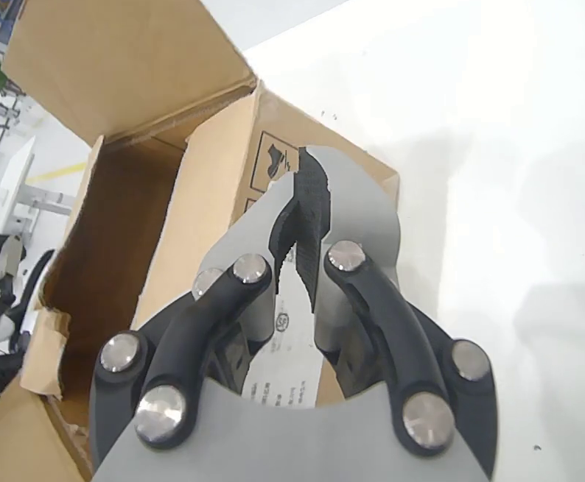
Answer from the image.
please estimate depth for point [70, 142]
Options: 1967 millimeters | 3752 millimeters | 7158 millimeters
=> 3752 millimeters
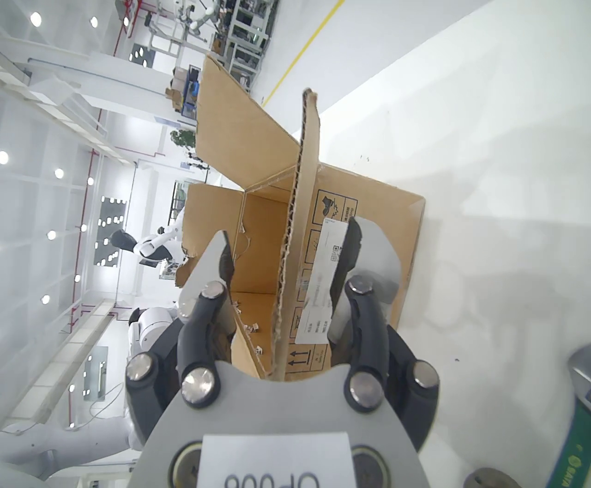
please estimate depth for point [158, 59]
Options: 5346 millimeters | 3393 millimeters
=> 5346 millimeters
